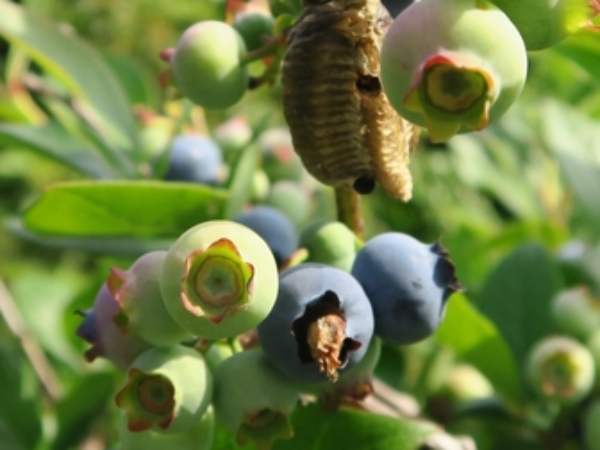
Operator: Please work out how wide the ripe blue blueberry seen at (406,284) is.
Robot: 1.1 centimetres
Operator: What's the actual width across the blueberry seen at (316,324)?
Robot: 1.1 centimetres
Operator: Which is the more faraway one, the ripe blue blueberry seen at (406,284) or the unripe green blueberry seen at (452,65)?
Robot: The ripe blue blueberry
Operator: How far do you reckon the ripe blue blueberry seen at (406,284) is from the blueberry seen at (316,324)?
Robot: 1.4 centimetres
